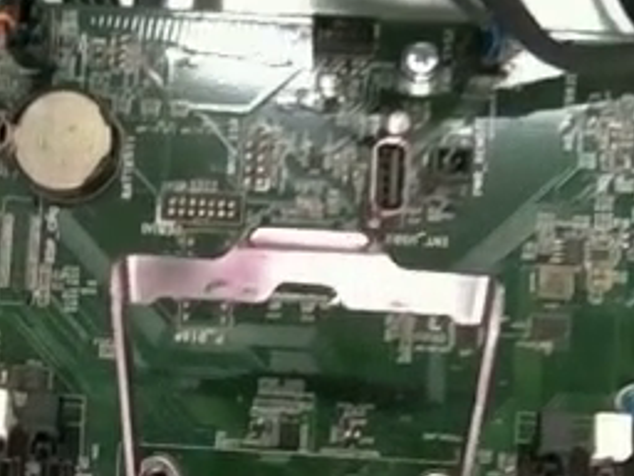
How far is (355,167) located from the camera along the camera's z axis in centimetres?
20.3

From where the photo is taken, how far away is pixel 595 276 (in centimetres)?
19.8

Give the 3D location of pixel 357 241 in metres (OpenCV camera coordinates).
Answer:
(0.008, 0.001, 0.200)

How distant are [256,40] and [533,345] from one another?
84 mm

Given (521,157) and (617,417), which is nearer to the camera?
(617,417)

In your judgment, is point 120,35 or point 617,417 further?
point 120,35

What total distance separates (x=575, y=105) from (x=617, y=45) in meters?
0.015

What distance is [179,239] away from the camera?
20.0 centimetres

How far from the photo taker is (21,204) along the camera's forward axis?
201 millimetres

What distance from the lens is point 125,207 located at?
7.90 inches

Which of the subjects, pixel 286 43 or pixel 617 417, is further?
pixel 286 43

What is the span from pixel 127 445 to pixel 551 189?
0.325ft

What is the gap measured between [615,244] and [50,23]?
0.124 meters

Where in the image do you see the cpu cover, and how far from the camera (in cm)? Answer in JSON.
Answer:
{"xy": [310, 383], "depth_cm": 19.5}

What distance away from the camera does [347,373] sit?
0.196 metres

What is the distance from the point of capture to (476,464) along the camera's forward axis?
193mm

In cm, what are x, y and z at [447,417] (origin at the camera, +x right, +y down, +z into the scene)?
(2.6, 3.6, 19.5)

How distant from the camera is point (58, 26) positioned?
0.678 feet
